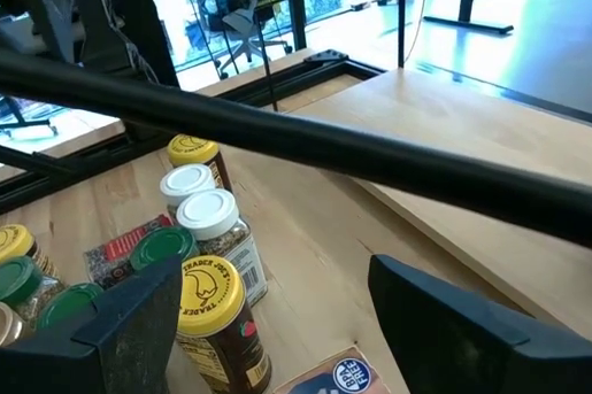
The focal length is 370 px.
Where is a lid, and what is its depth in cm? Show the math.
Position in the image: (214, 294)
Edges: (209, 334), (216, 256)
Span in the image = √((216 − 209)² + (334 − 256)²) = 78 px
Physical span ≈ 4.6 cm
Depth = focal length × physical span ÷ span in the image = 370 × 4.6 ÷ 78 = 21.8 cm
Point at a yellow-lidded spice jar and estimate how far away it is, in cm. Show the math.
Position in the image: (218, 341)
Edges: (180, 345), (253, 320)
Span in the image = √((253 − 180)² + (345 − 320)²) = 77 px
Physical span ≈ 4.4 cm
Depth = focal length × physical span ÷ span in the image = 370 × 4.4 ÷ 77 = 21.1 cm
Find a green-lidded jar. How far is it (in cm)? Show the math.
Position in the image: (168, 242)
Edges: (132, 252), (195, 239)
Span in the image = √((195 − 132)² + (252 − 239)²) = 64 px
Physical span ≈ 4.3 cm
Depth = focal length × physical span ÷ span in the image = 370 × 4.3 ÷ 64 = 24.9 cm
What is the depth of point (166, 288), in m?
0.09
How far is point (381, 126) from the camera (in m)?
0.42
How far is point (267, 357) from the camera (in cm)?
25.7
